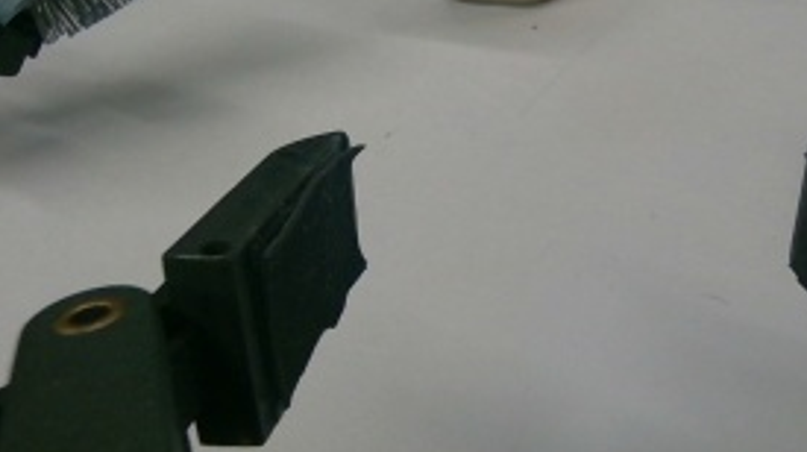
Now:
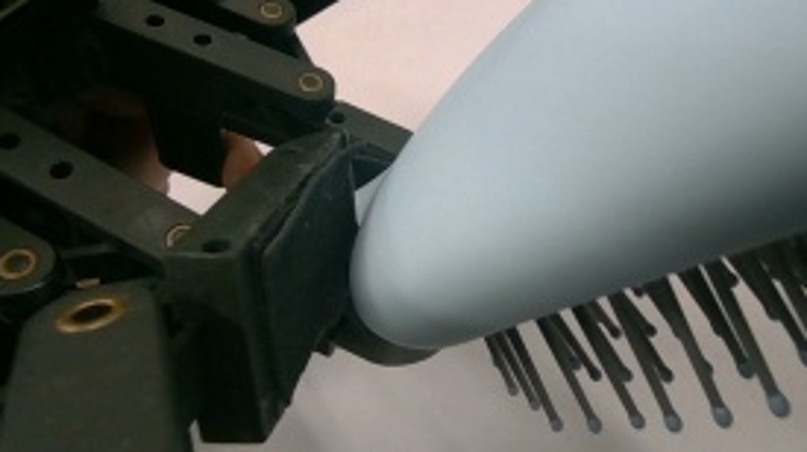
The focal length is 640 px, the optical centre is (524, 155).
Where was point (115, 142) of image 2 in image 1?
out of view
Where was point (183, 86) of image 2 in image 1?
out of view
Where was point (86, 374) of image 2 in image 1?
on the gripper
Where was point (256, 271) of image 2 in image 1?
on the gripper
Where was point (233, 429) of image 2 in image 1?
on the gripper
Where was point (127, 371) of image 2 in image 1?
on the gripper
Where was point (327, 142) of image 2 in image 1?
on the gripper
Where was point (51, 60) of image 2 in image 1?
out of view
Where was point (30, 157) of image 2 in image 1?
out of view
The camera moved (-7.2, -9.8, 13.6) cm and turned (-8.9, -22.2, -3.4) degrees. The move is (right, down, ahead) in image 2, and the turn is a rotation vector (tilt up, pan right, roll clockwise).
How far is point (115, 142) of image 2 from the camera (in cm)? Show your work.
Same point in image 1: out of view, so can't triangulate
Depth by eye ≈ 15.7 cm
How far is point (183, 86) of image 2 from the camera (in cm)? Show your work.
Same point in image 1: out of view, so can't triangulate
Depth by eye ≈ 13.4 cm
